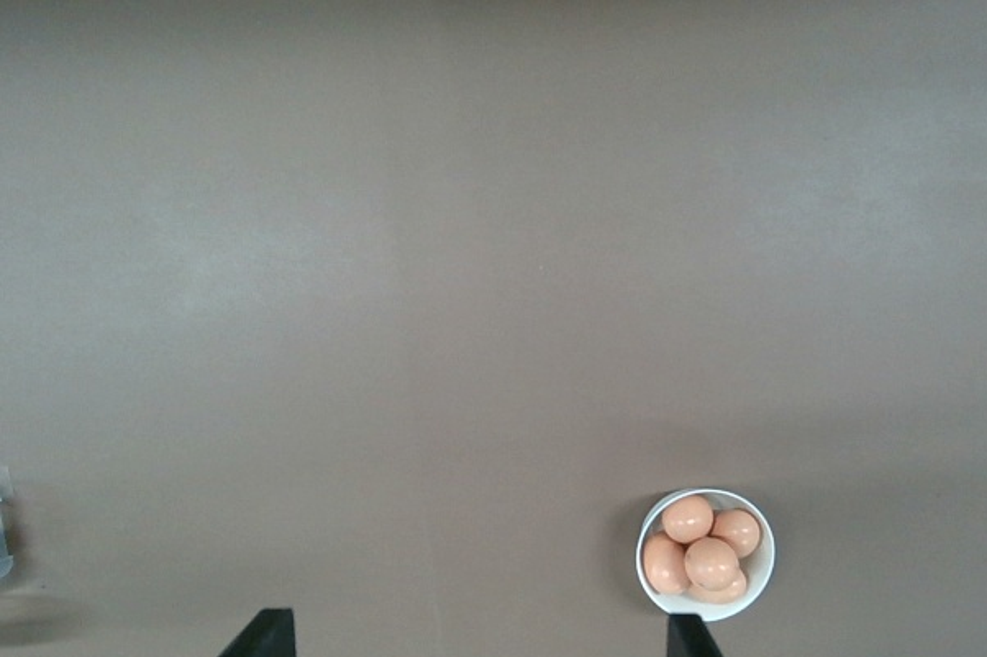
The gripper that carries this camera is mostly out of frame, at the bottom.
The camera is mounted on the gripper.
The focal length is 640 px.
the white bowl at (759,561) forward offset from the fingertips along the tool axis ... 36.8 centimeters.
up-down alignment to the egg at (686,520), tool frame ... Down 8.6 centimeters.
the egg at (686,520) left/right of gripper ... Right.
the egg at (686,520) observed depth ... 52.9 centimeters.
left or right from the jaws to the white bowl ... Right.
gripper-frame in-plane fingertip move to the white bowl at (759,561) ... Right 21.4 centimeters; down 12.7 centimeters.
